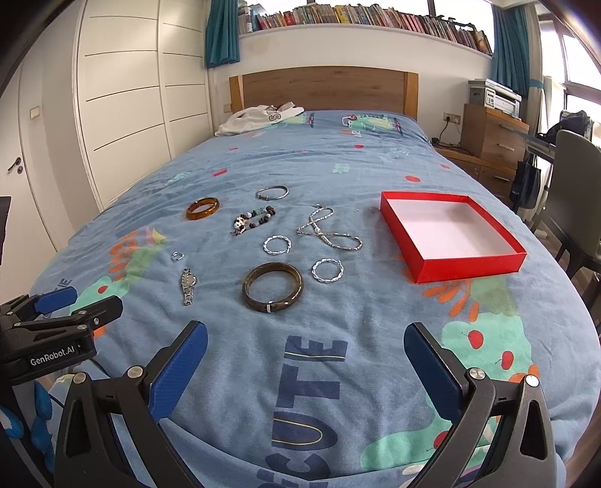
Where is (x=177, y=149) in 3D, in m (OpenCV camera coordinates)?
(-0.984, -0.817, 1.436)

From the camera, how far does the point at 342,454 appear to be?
5.56 inches

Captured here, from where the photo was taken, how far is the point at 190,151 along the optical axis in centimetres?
107.3

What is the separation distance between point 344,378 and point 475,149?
6.435 ft

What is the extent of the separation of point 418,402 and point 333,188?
44.0 centimetres

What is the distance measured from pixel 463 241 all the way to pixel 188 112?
2.029 meters

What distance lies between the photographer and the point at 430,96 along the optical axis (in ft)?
4.482

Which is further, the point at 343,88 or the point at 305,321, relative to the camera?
the point at 343,88

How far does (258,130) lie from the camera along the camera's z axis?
131.2cm

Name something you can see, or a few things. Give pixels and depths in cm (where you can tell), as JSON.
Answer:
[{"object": "chair", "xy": [579, 180]}, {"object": "white garment", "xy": [259, 115], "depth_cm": 135.0}, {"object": "red box", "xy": [485, 263], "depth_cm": 24.2}, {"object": "beaded bracelet", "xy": [252, 221]}, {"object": "silver chain", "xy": [319, 232]}, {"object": "wooden drawer chest", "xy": [492, 131]}]

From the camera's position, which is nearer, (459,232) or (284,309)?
(284,309)

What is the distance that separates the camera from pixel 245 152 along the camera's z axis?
815 mm

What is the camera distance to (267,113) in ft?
4.401

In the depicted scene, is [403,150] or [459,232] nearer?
[459,232]

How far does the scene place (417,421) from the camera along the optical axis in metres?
0.149

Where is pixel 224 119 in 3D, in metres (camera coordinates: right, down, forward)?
(-0.765, -1.293, 1.817)

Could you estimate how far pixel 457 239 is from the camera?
13.17 inches

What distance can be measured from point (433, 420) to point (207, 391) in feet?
0.701
